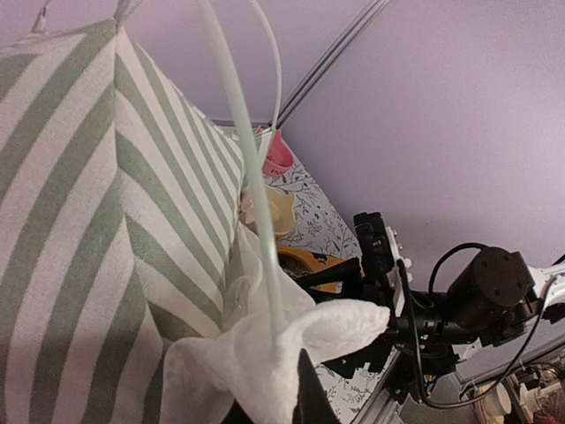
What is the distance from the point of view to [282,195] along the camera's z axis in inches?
25.23

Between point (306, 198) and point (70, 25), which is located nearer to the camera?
point (70, 25)

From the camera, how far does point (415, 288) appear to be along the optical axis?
75.6cm

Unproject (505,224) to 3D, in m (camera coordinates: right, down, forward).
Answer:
(0.545, 0.041, 0.587)

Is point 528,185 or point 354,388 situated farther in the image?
point 528,185

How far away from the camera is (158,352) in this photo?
0.298ft

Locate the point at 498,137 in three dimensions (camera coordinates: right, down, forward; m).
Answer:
(0.517, -0.167, 0.571)

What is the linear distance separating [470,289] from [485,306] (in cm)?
1.9

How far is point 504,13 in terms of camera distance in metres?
0.488

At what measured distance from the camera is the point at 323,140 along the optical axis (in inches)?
34.41

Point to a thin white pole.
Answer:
(252,168)

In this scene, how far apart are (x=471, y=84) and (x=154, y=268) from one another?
0.777m

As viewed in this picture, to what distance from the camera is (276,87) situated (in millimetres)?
808

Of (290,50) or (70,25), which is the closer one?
(70,25)

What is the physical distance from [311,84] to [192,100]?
379mm

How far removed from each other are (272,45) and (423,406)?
3.034ft

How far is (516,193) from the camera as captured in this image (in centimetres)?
56.2

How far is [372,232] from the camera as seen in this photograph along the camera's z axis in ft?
0.737
